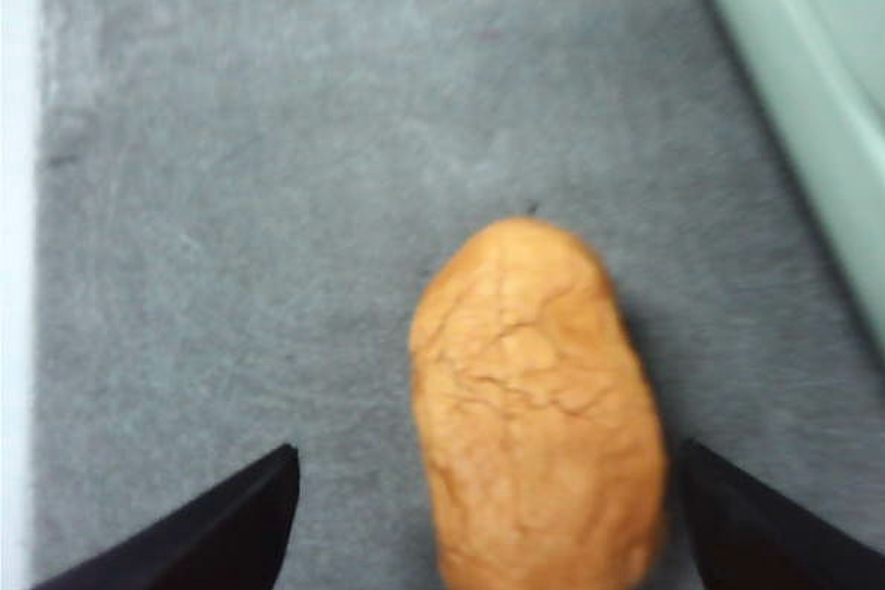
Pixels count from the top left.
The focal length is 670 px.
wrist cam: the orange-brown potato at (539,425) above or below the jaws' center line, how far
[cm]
0.5 cm up.
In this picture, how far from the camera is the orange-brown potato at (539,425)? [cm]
12.6 cm.
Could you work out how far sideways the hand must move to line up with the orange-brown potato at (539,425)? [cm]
0.9 cm right.
